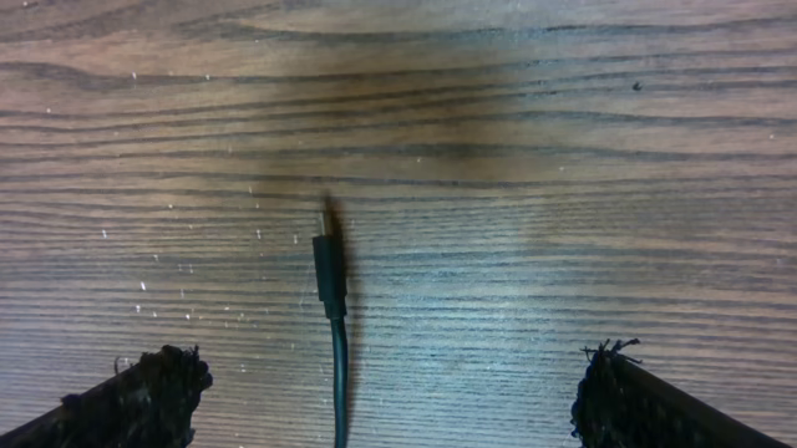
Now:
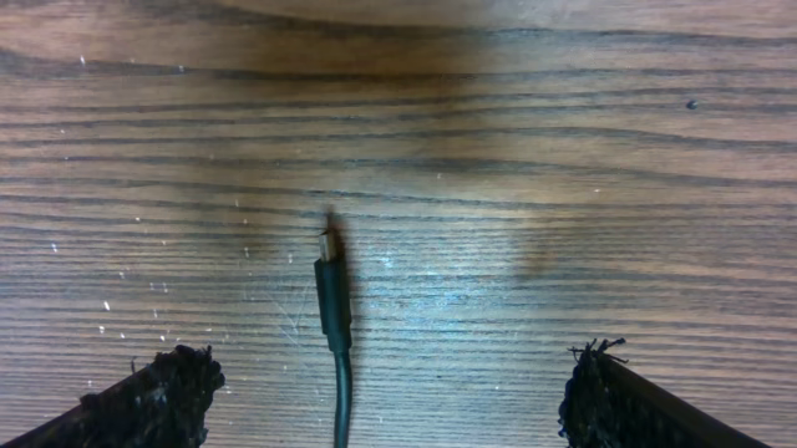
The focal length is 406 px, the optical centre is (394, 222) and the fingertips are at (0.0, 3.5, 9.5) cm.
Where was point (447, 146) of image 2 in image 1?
[424, 133]
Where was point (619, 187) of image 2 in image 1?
[581, 164]
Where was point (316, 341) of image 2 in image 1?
[320, 319]
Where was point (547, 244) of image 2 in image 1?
[521, 221]
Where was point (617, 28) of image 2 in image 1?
[561, 23]
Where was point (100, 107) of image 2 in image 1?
[145, 112]
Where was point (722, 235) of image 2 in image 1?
[687, 209]
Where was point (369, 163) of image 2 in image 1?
[359, 151]
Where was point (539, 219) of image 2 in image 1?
[512, 197]
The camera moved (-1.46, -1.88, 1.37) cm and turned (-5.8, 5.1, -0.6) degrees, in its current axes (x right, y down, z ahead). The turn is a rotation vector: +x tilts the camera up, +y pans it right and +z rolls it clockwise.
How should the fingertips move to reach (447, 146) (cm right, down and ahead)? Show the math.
Same point in image 1: (424, 133)
Lens distortion: small
Corrected for the turn = (424, 133) rotated by (5.8, -5.1, 0.6) degrees = (389, 89)
Shift in x = 389 - 447 = -58 px
Pixels from centre = 389 - 394 = -5 px
Depth = (focal length × move right - pixels from centre × move ahead) / shift = (406 × (-1.46) - (-5) × 1.37) / (-58) = (-592.76 - (-6.85)) / (-58) = -585.91 / (-58) = 10.1 cm
Right of the camera = (x - centre x) × depth / focal length = (447 - 394) × 10.1 / 406 = 1.3 cm
Down from the camera = (y - centre y) × depth / focal length = (146 - 222) × 10.1 / 406 = -1.9 cm
Offset = (right, down, depth) - fingertips = (1.3, -1.9, 10.1) - (0.0, 3.5, 9.5) = (1.3, -5.4, 0.6) cm
Between the fingers? no
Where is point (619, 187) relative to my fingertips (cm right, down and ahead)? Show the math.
Same point in image 1: (581, 164)
Lens distortion: small
Corrected for the turn = (581, 164) rotated by (5.8, -5.1, 0.6) degrees = (543, 126)
Shift in x = 543 - 619 = -76 px
Pixels from centre = 543 - 394 = 149 px
Depth = (focal length × move right - pixels from centre × move ahead) / shift = (406 × (-1.46) - 149 × 1.37) / (-76) = (-592.76 - 204.13) / (-76) = -796.89 / (-76) = 10.5 cm
Right of the camera = (x - centre x) × depth / focal length = (619 - 394) × 10.5 / 406 = 5.8 cm
Down from the camera = (y - centre y) × depth / focal length = (187 - 222) × 10.5 / 406 = -0.9 cm
Offset = (right, down, depth) - fingertips = (5.8, -0.9, 10.5) - (0.0, 3.5, 9.5) = (5.8, -4.4, 1.0) cm
Between the fingers? no
